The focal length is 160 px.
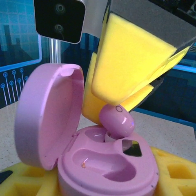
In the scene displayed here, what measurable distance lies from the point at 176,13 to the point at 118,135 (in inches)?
3.47

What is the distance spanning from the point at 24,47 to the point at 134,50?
689 mm

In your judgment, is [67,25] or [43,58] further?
[43,58]

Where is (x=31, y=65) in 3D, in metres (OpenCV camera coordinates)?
(-0.290, -0.145, 0.713)

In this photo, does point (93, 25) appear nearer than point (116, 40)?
No

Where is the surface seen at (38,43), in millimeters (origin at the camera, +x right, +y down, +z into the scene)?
(-263, -240, 716)

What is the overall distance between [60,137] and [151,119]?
605 millimetres

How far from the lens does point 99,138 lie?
83 mm

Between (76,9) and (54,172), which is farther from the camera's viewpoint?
(76,9)

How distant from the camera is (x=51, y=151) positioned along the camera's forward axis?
6.4cm

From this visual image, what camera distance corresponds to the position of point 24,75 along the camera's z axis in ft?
2.266

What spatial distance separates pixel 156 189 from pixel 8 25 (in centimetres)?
68.5

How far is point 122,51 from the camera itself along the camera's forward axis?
0.070 m

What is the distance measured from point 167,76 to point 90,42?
0.362 m

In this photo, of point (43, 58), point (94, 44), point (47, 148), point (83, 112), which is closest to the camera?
point (47, 148)

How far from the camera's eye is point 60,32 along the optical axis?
14.7 centimetres

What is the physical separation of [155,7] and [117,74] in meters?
0.045

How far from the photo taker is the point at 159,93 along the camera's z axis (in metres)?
0.660

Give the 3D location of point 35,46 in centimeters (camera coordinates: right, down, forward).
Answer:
(-27.2, -22.5, 70.6)

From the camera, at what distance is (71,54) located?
2.559 feet

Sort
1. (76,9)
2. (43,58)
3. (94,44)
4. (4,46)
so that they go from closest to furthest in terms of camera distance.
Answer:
(76,9) < (4,46) < (94,44) < (43,58)

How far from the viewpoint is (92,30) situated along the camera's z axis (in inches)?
6.07

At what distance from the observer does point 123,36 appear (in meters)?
0.070
